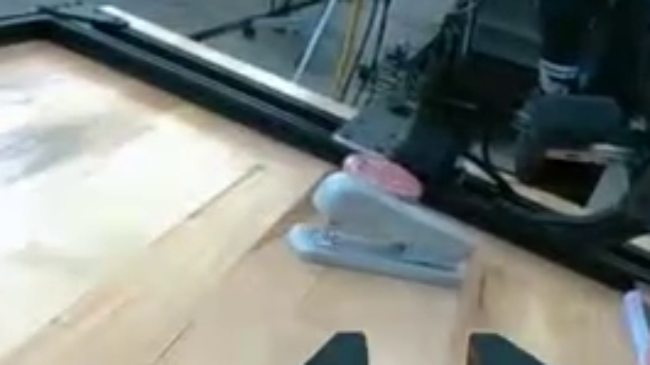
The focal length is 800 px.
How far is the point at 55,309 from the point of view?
404 mm

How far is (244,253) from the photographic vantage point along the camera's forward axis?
528 millimetres

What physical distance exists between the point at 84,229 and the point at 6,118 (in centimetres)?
15.7

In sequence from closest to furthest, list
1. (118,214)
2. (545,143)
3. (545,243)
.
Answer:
(545,143) < (118,214) < (545,243)

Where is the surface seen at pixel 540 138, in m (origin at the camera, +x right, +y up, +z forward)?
(0.108, 0.022, 0.394)

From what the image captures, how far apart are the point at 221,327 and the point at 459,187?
1.124 ft

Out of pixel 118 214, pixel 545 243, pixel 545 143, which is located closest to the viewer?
pixel 545 143

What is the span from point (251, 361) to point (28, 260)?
134 mm

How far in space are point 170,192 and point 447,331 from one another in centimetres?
22.0

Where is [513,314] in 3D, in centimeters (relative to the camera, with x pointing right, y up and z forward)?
(14.2, -10.0, 58.9)

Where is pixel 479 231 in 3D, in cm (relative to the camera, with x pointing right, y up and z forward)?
(14.0, -4.5, 71.6)

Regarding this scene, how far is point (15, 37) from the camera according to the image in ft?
2.475

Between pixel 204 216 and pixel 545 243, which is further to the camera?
pixel 545 243

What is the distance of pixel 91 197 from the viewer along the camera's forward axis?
1.731 ft

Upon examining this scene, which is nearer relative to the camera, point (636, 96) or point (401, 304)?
point (636, 96)

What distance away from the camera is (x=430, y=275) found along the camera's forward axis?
0.576m

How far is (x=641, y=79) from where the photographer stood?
0.401 metres

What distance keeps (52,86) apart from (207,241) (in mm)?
249

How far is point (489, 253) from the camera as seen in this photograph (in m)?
0.680

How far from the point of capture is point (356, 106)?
76.3 centimetres

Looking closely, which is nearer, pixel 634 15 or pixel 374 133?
pixel 634 15

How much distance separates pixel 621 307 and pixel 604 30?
0.316 meters

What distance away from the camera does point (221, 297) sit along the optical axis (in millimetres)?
469
